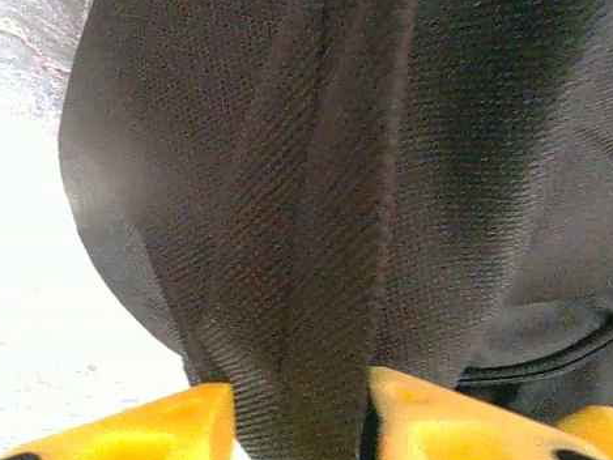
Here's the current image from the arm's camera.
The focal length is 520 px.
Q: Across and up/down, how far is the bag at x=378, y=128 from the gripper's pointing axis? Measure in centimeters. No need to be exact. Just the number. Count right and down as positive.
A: [1, -5]
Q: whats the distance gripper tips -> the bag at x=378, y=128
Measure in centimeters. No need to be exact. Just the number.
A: 5
